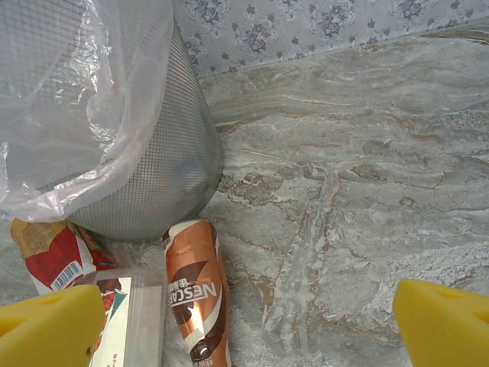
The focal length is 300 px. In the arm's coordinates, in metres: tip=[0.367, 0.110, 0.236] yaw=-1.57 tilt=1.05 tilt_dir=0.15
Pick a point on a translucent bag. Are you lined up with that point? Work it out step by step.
Translucent bag: pixel (69, 115)
Spot straight below the gripper: (307, 351)
Gap right in the picture ~ -0.100 m
Gap up in the picture ~ 0.103 m
Picture right, in the arm's axes = (cos(yaw), sin(yaw)) = (cos(-1.57), sin(-1.57)) = (0.001, -1.000)
Picture up, in the arm's axes = (-sin(yaw), cos(yaw)) = (1.000, 0.001)
Move = gap right * picture right + gap up * picture up = -0.100 * (0.001, -1.000) + 0.103 * (1.000, 0.001) = (0.103, 0.100) m
Target = tip + move = (0.367, 0.110) + (0.103, 0.100) = (0.470, 0.210) m
Length of the move = sqrt(0.103**2 + 0.100**2) = 0.144 m
Lined up (within 0.02 m)? 0.144 >= 0.02, so no
